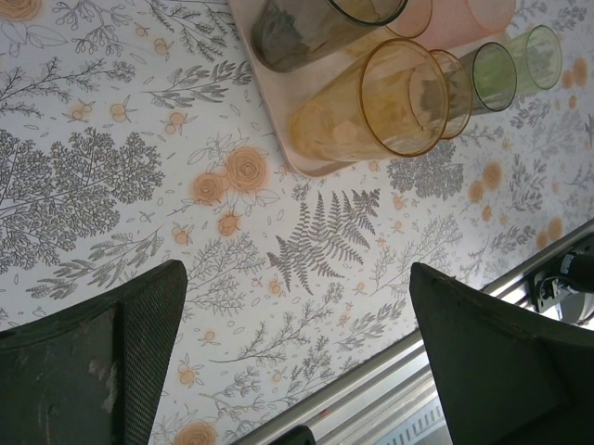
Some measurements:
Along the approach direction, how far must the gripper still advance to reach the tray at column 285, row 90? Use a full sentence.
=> Along the tool axis, the tray at column 285, row 90 sits beyond the tool tip by 25.4 cm.
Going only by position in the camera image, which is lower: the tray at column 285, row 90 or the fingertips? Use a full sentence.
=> In the camera image, the fingertips appear lower than the tray at column 285, row 90.
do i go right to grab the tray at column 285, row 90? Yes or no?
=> no
